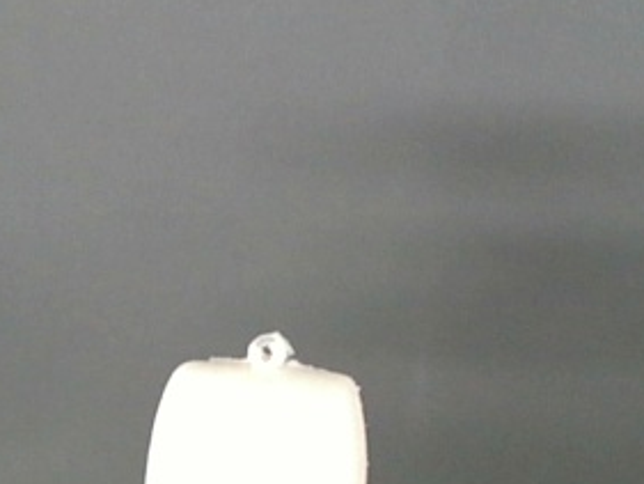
**Question:** How far back from the lens is the spot at (617, 35) (cm)?
**Answer:** 43.8

**Question:** How far back from the lens is the spot at (5, 8) (cm)?
**Answer:** 44.1

**Question:** How far back from the lens is the spot at (422, 331) (cm)?
**Answer:** 49.7

**Question:** How far back from the lens is the spot at (28, 244) (cm)?
**Answer:** 48.5

**Question:** How far back from the lens is the spot at (415, 414) (cm)?
**Answer:** 51.5

**Question:** How far back from the lens is the spot at (154, 388) (cm)?
**Answer:** 51.4

**Question:** Depth to the spot at (496, 33), please. (Unit: cm)
**Answer:** 43.9

**Question:** What distance is there between the spot at (28, 244) and the spot at (496, 33) (cm)?
**Answer:** 27.0

